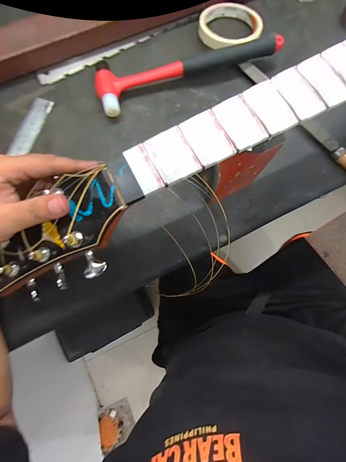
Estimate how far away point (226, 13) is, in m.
0.310
